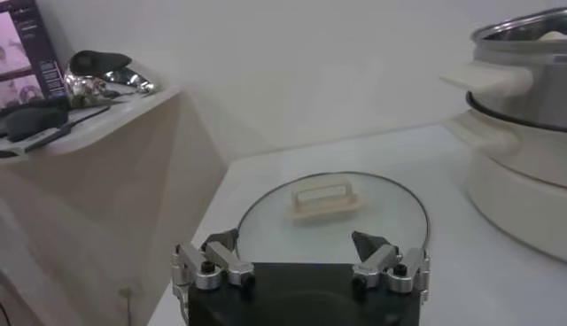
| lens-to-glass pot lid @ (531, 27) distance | 36.8 cm. |
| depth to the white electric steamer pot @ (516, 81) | 25.7 cm. |
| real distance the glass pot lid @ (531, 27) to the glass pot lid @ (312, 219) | 38.5 cm. |
